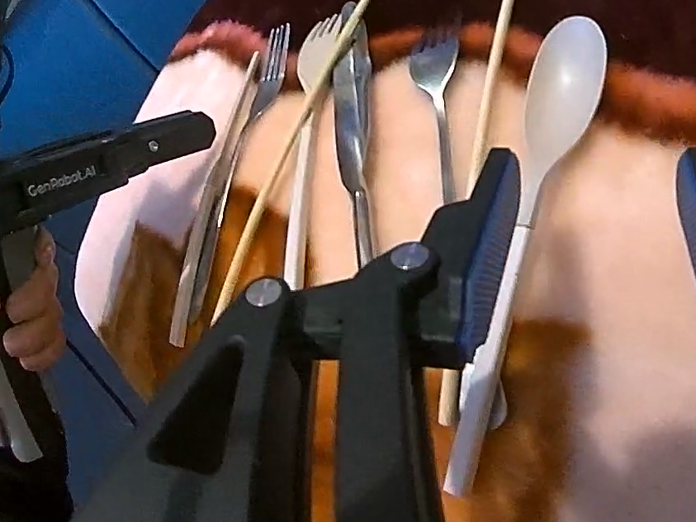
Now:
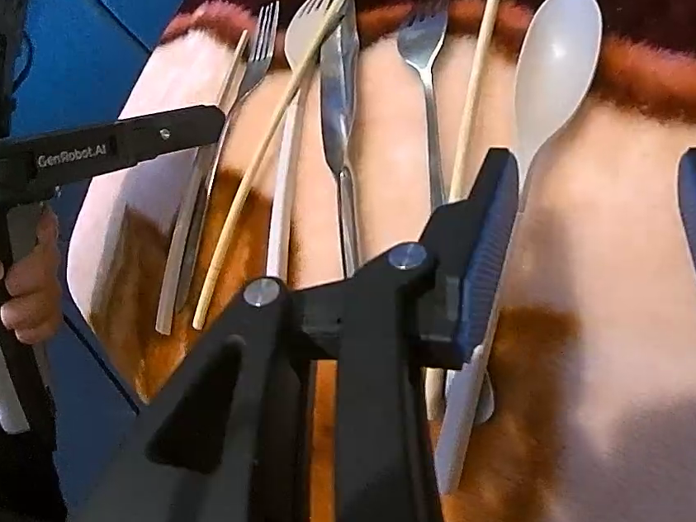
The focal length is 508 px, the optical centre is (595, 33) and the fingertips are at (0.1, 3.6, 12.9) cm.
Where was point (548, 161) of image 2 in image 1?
[558, 181]
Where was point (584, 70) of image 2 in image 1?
[590, 95]
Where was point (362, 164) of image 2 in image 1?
[377, 184]
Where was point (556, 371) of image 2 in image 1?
[567, 379]
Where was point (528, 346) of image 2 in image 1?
[541, 356]
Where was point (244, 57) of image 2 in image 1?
[256, 77]
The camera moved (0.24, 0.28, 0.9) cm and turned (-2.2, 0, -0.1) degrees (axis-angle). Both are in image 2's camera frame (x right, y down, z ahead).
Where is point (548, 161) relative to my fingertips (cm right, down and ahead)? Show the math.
In image 1: (558, 181)
Lens distortion: small
Without the rotation = (558, 181) rotated by (2.2, 0, 0.1) degrees = (558, 160)
Parallax in x = 558 − 548 = 10 px
Pixels from centre = 558 − 595 = -37 px
Depth = (focal length × move right − pixels from centre × move ahead) / parallax = (508 × 0.24 − (-37) × 0.9) / 10 = (121.92 − (-33.3)) / 10 = 155.22 / 10 = 15.5 cm
Right of the camera = (x − centre x) × depth / focal length = (548 − 595) × 15.5 / 508 = -1.4 cm
Down from the camera = (y − centre y) × depth / focal length = (161 − 33) × 15.5 / 508 = 3.9 cm
From the fingertips = (right, down, depth) − fingertips = (-1.4, 3.9, 15.5) − (0.1, 3.6, 12.9) = (-1.5, 0.3, 2.6) cm
Between the fingers? no
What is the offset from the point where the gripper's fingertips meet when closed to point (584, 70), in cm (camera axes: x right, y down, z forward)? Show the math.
In image 1: (590, 95)
Lens distortion: small
Without the rotation = (590, 95) rotated by (2.2, 0, 0.1) degrees = (590, 75)
Parallax in x = 590 − 584 = 6 px, too small to triangulate
Depth ≈ 16.3 cm
Right of the camera = (x − centre x) × depth / focal length = (584 − 595) × 16.3 / 508 = -0.4 cm
Down from the camera = (y − centre y) × depth / focal length = (70 − 33) × 16.3 / 508 = 1.2 cm
From the fingertips = (right, down, depth) − fingertips = (-0.4, 1.2, 16.3) − (0.1, 3.6, 12.9) = (-0.5, -2.4, 3.4) cm
Between the fingers? no
